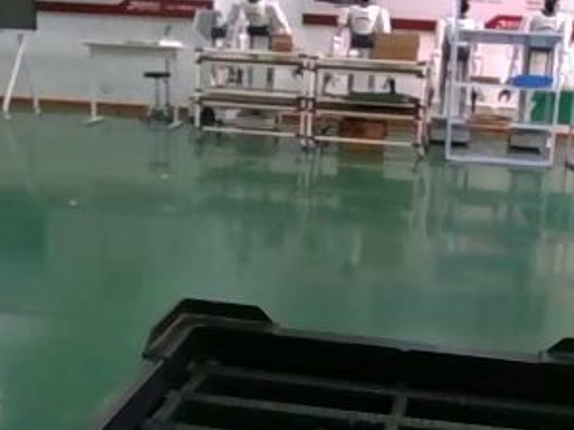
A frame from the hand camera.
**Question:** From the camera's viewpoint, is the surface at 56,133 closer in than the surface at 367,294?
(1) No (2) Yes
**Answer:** 1

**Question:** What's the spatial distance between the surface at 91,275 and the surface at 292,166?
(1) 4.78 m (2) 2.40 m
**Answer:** 2

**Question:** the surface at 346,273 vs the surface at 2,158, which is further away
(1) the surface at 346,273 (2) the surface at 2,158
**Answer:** 2

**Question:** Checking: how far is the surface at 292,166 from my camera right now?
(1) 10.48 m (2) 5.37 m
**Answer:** 2

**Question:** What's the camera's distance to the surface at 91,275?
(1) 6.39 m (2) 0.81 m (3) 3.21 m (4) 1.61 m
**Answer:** 3

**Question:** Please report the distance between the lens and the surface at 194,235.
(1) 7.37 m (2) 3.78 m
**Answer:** 2

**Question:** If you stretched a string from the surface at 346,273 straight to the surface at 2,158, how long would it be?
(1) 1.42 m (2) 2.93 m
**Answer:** 2

